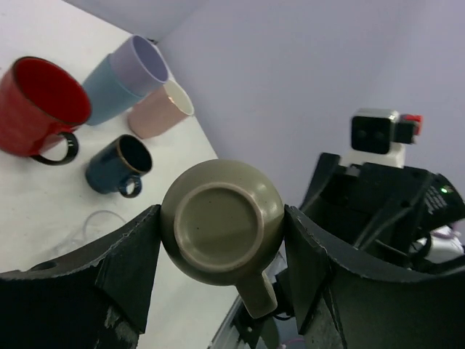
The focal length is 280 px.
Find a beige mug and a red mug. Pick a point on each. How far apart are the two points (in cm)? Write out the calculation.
Beige mug: at (223, 209), depth: about 12.2 cm
Red mug: at (44, 87), depth: about 34.3 cm
Offset in the image plane: about 26.1 cm
Depth offset = 34.3 - 12.2 = 22.1 cm
Straight-line distance = sqrt(offset in the image plane^2 + depth offset^2) = sqrt(26.1^2 + 22.1^2) = 34.2 cm
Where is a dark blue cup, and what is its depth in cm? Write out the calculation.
Location: (118, 166)
Edges: (107, 193), (133, 136)
Span in the image = sqrt((133 - 107)^2 + (193 - 136)^2) = 63 px
Real span: about 9.0 cm
Depth = focal length * real span / span in the image = 280 * 9.0 / 63 = 40.0 cm
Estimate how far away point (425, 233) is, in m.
0.318
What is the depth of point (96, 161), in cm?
38.7
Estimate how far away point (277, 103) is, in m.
0.837
